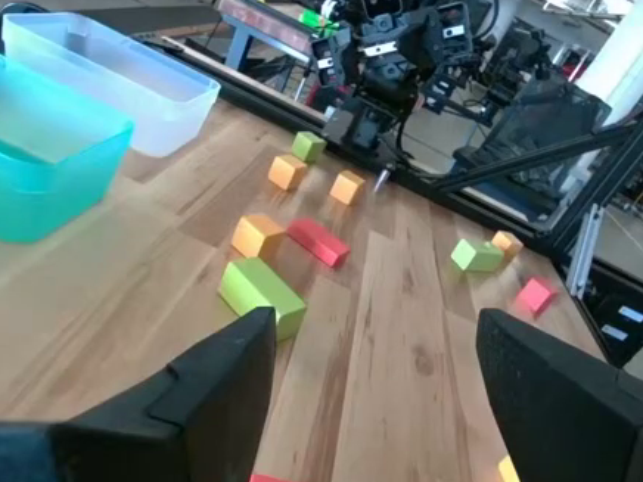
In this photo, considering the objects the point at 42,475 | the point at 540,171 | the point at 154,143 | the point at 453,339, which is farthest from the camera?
the point at 540,171

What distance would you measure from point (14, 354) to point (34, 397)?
0.098 feet

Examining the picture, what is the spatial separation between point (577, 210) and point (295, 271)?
53.0 cm

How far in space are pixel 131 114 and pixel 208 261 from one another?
7.24 inches

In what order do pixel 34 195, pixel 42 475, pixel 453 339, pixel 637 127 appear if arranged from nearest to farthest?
pixel 42 475, pixel 34 195, pixel 453 339, pixel 637 127

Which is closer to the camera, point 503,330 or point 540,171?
point 503,330

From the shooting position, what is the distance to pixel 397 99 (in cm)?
64.0

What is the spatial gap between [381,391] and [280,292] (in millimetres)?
103

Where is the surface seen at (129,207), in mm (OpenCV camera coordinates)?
(-160, -28, 405)

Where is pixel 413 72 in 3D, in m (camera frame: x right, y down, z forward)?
(0.113, -0.204, 0.579)

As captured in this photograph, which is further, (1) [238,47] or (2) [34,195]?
(1) [238,47]

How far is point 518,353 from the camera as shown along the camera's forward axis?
0.09 meters

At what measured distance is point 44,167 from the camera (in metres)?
0.29

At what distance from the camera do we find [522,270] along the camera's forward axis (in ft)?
2.21

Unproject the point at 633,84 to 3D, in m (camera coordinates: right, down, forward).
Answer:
(1.590, -0.797, 2.357)

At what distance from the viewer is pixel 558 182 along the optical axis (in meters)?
0.85

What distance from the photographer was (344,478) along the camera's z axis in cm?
27.2

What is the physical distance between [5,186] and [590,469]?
32.5 cm

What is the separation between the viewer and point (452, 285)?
53.6cm

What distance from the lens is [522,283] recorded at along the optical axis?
2.070 ft

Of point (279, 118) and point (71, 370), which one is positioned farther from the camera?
point (279, 118)

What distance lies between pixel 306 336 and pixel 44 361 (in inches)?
6.71

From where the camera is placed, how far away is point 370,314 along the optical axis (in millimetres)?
421
